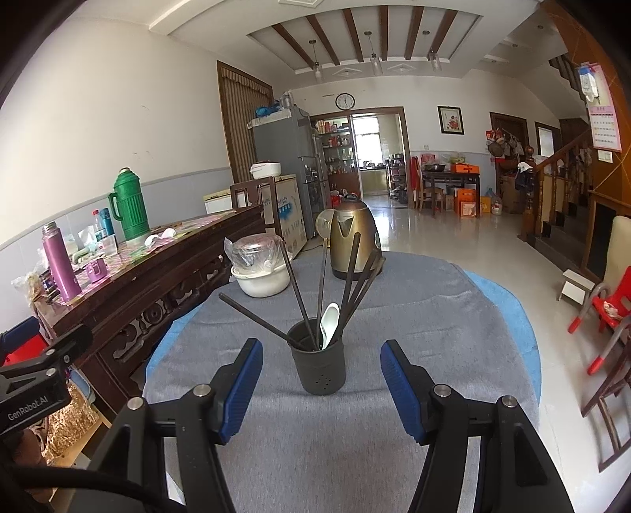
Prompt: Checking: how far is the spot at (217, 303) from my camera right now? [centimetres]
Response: Around 67.2 centimetres

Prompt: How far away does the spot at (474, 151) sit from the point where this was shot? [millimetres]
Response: Around 3488 millimetres

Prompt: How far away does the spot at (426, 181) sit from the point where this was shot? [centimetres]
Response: Around 380.7 centimetres

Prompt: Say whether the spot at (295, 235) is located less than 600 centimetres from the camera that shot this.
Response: Yep

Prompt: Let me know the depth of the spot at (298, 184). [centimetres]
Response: Around 289.5 centimetres

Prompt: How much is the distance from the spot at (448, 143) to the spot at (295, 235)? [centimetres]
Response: Around 355.2 centimetres

